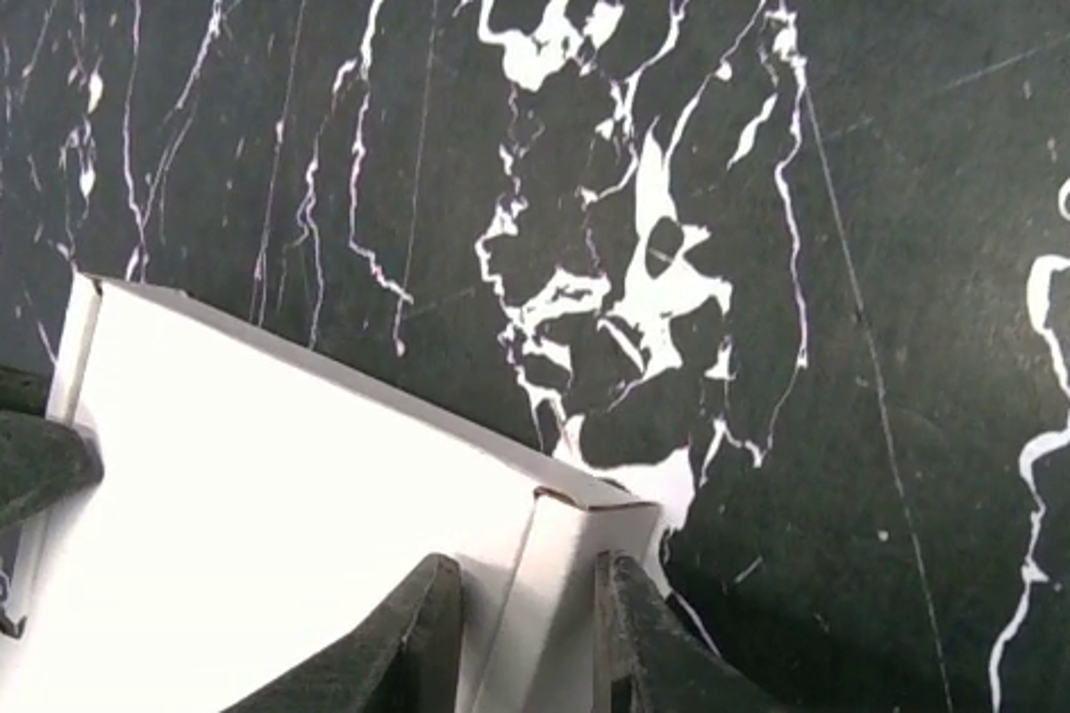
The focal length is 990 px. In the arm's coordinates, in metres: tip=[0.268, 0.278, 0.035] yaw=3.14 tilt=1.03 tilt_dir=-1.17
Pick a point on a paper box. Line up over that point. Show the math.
Paper box: at (289, 482)
Where the gripper would land: (524, 576)
Offset right in the image ~ -0.046 m
Offset up in the image ~ 0.015 m
Image right, in the arm's axes = (cos(yaw), sin(yaw)) = (cos(3.14), sin(3.14)) = (-1.000, 0.002)
Image up, in the arm's axes = (-sin(yaw), cos(yaw)) = (-0.002, -1.000)
Move = offset right * image right + offset up * image up = -0.046 * (-1.000, 0.002) + 0.015 * (-0.002, -1.000) = (0.046, -0.015) m
New position = tip + move = (0.268, 0.278) + (0.046, -0.015) = (0.314, 0.263) m
Length of the move = sqrt(0.046**2 + (-0.015)**2) = 0.048 m
Lined up before the move (within 0.02 m)? 0.048 >= 0.02, so no
